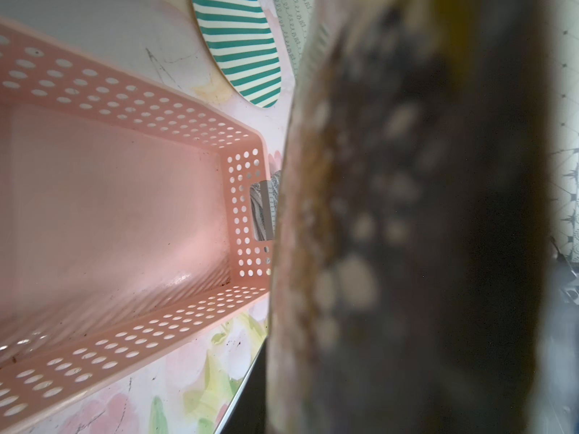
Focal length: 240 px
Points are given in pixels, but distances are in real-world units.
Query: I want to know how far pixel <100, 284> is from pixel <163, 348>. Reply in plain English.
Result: Looks like 0.092 m.
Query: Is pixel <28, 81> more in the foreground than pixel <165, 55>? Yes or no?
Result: Yes
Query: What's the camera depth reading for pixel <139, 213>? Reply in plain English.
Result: That's 0.267 m.
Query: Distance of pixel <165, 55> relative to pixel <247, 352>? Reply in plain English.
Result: Close to 0.410 m.
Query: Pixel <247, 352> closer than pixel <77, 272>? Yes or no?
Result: No
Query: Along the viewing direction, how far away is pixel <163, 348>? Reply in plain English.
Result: Looks like 0.197 m.
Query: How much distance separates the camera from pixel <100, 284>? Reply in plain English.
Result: Around 0.232 m.
